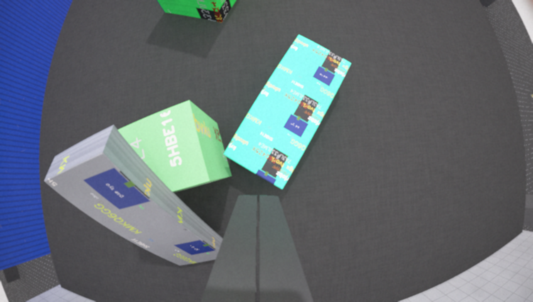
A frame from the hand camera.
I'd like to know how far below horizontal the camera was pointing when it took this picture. around 86°
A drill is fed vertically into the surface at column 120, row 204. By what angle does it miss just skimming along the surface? around 37°
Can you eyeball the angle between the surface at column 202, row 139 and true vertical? around 0°
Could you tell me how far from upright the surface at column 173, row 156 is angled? around 90°
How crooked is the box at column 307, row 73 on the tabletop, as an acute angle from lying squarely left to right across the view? around 60°
